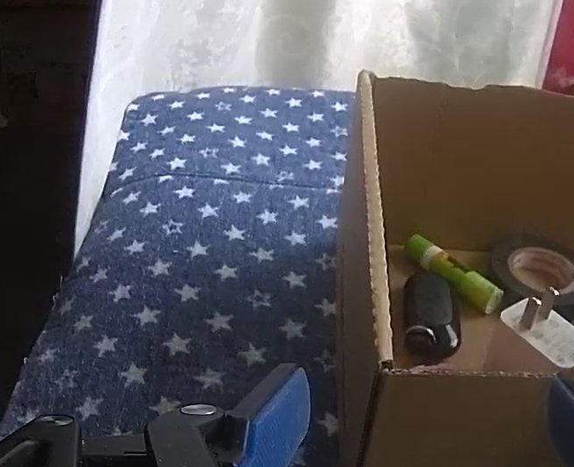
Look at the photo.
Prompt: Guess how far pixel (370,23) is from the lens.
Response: The depth is 97.1 cm.

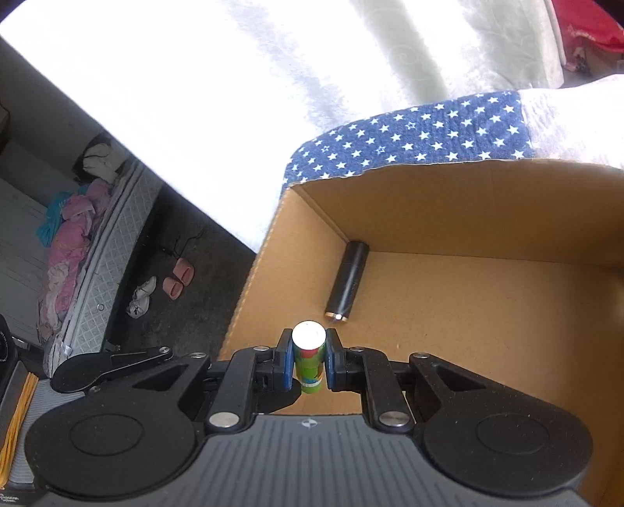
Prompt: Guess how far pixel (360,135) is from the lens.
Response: The depth is 37.7 cm.

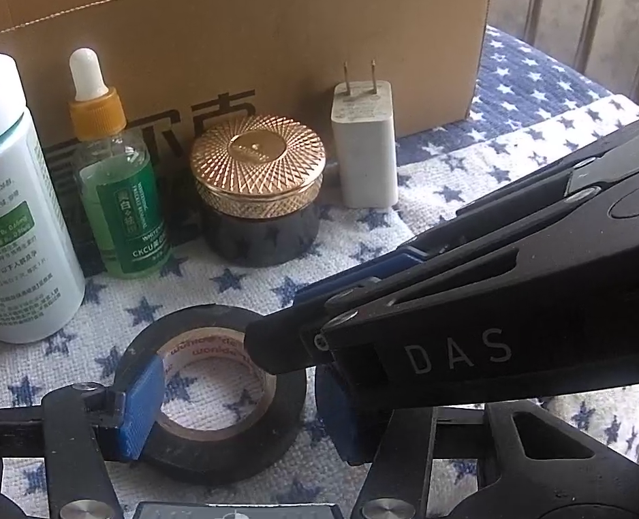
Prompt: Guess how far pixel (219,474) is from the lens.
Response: The depth is 14.3 cm.

